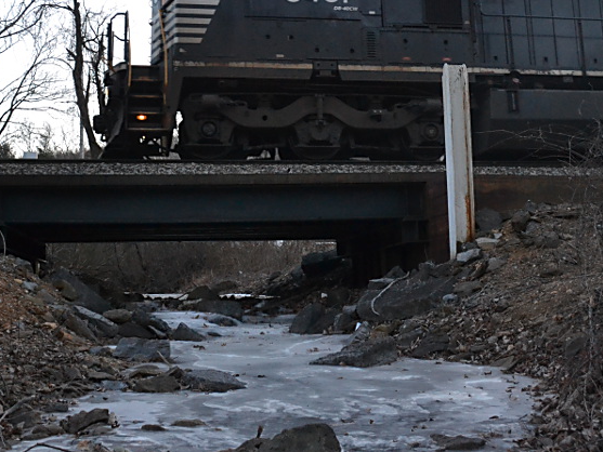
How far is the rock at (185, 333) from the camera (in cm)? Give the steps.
Edge pixels: (170, 334), (205, 337)
Actual size ≈ 38.7 cm
Size in pixels = sqrt((205 - 170)^2 + (337 - 334)^2) = 35 px
Focal length ≈ 880 px
Distance = focal length * actual size / size in pixels = 880 * 38.7 / 35 = 973.0 cm
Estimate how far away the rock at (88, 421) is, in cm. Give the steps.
Edge pixels: (61, 426), (114, 415)
Actual size ≈ 29.4 cm
Size in pixels = sqrt((114 - 61)^2 + (426 - 415)^2) = 54 px
Distance = focal length * actual size / size in pixels = 880 * 29.4 / 54 = 479.1 cm
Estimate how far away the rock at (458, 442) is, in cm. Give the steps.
Edge pixels: (432, 440), (486, 443)
Actual size ≈ 26.7 cm
Size in pixels = sqrt((486 - 432)^2 + (443 - 440)^2) = 54 px
Distance = focal length * actual size / size in pixels = 880 * 26.7 / 54 = 435.1 cm
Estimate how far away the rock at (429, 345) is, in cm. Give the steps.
Edge pixels: (409, 354), (449, 338)
Actual size ≈ 37.3 cm
Size in pixels = sqrt((449 - 409)^2 + (354 - 338)^2) = 43 px
Distance = focal length * actual size / size in pixels = 880 * 37.3 / 43 = 763.3 cm
